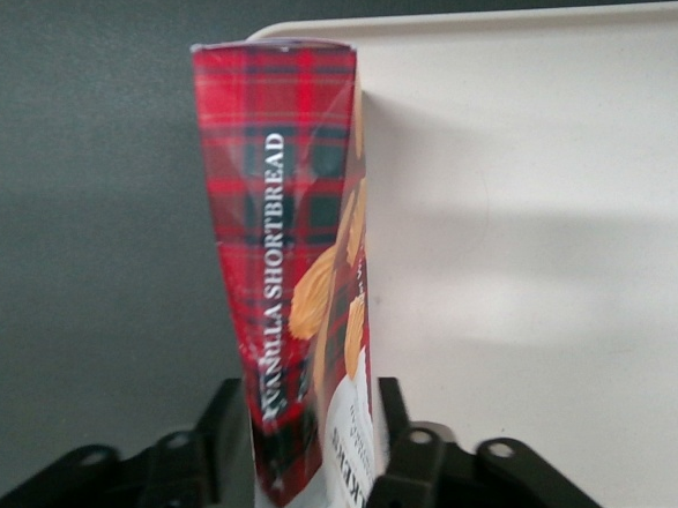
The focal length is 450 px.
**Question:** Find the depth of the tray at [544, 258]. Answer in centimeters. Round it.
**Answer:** The estimated depth of the tray at [544, 258] from the camera is 22 cm.

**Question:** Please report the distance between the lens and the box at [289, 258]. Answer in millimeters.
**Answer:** Measured from the camera, the box at [289, 258] is 106 mm away.

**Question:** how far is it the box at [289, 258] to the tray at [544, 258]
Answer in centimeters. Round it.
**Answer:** Straight-line distance, the box at [289, 258] to the tray at [544, 258]: 16 cm.

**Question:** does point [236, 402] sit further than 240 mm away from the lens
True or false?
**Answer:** False.

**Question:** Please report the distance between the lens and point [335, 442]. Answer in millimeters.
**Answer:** The estimated depth of point [335, 442] from the camera is 140 mm.

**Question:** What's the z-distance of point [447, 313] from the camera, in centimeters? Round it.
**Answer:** Point [447, 313] sits 22 cm from the camera.

